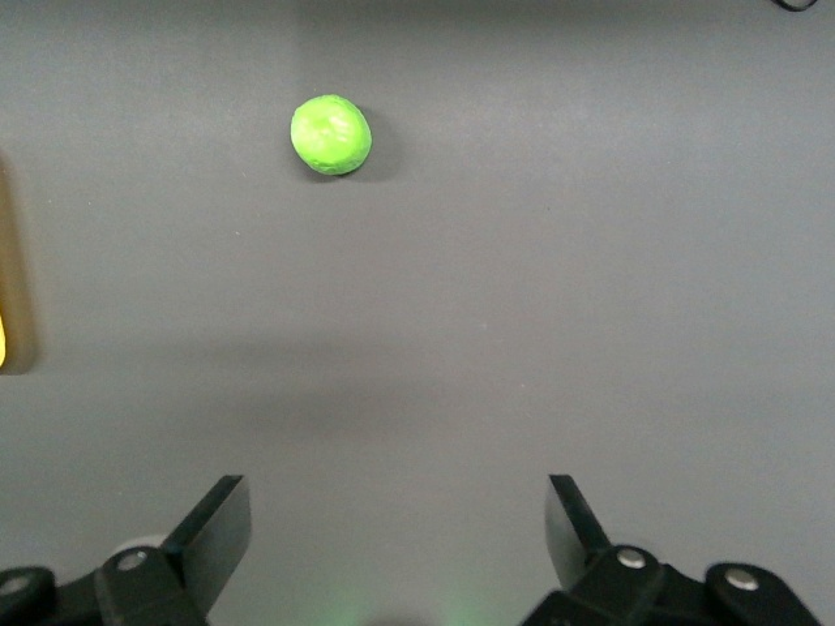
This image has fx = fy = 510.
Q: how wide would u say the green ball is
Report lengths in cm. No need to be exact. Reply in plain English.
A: The real-world width of the green ball is close to 7 cm.
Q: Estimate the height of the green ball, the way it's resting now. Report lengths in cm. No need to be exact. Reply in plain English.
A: As it sits, the green ball is 6 cm tall.
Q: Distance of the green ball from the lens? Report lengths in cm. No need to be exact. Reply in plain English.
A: The z-distance from the camera to the green ball is 46 cm.
